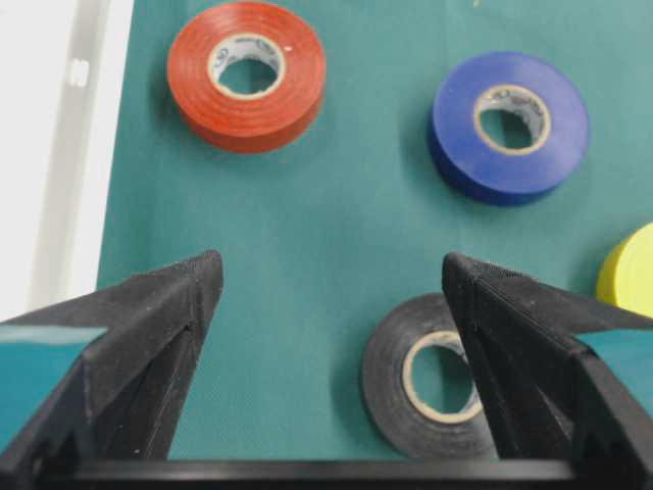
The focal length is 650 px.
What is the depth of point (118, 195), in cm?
30.1
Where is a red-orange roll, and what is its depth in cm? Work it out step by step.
Location: (261, 121)
Endpoints: (167, 77), (324, 77)
Apparent size = 324 - 167 = 157 px
Real size: about 7.3 cm
Depth = focal length * real size / apparent size = 650 * 7.3 / 157 = 30.2 cm
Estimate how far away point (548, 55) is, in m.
0.340
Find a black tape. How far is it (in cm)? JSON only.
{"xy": [415, 434], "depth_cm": 25.7}
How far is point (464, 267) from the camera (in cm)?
14.4
